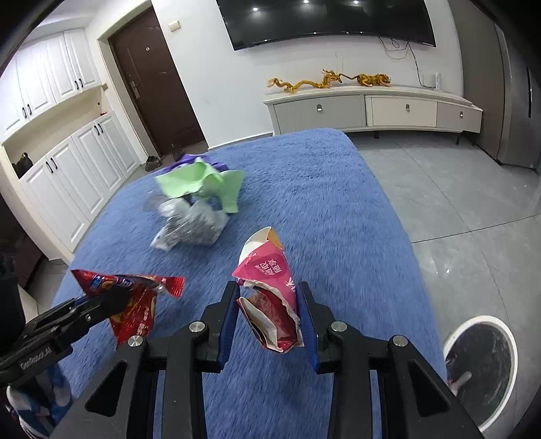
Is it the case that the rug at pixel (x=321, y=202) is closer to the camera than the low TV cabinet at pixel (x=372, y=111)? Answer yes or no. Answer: Yes.
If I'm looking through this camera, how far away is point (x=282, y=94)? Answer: Close to 114.9 centimetres.
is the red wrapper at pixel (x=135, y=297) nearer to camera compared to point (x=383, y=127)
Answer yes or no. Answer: Yes.
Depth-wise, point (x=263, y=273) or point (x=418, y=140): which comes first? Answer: Point (x=263, y=273) is closest.
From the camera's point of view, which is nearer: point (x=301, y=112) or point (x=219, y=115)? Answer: The nearer one is point (x=301, y=112).
